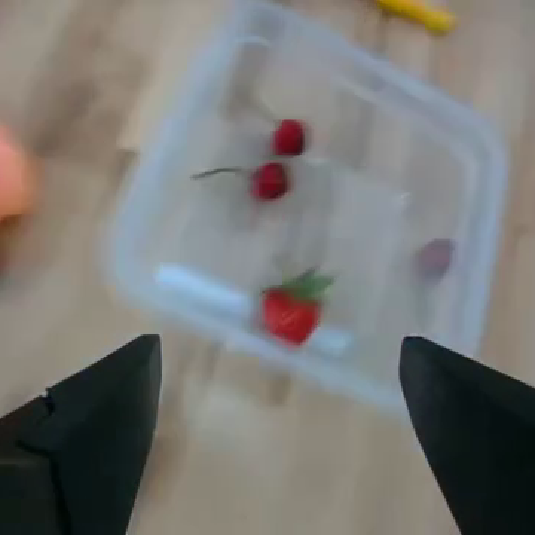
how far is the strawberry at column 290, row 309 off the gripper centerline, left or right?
17 millimeters right.
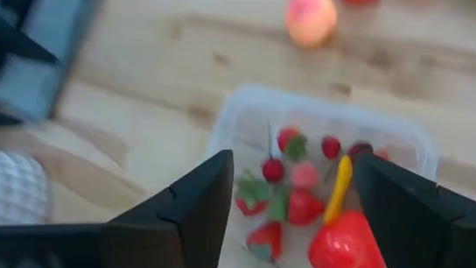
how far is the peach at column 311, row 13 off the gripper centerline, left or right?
23 millimeters right.
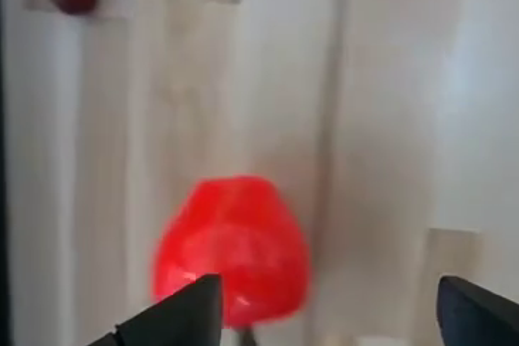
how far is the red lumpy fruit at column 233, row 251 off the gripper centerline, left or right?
30 millimeters left.
